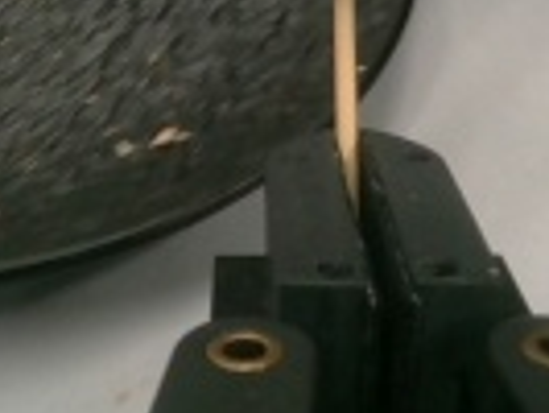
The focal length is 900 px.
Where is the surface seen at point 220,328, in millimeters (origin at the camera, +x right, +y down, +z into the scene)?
(-5, 10, 76)

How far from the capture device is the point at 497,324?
77 millimetres

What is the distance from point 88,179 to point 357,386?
0.100m

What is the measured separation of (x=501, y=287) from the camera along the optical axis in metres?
0.077

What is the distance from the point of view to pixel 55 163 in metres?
0.172

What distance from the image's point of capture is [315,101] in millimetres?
178

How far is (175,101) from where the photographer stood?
0.606ft

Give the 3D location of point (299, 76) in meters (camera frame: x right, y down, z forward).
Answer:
(0.005, -0.027, 0.184)

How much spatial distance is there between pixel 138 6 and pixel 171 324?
0.078 metres

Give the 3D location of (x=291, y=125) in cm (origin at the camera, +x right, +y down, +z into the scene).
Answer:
(0.3, -1.6, 17.3)

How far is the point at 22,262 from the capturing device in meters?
0.150

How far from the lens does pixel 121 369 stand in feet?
0.544

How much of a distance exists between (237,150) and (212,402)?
10.7cm

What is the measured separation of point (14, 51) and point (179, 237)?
5.7 cm

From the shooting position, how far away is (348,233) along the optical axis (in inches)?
3.39

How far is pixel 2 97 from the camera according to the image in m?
0.187
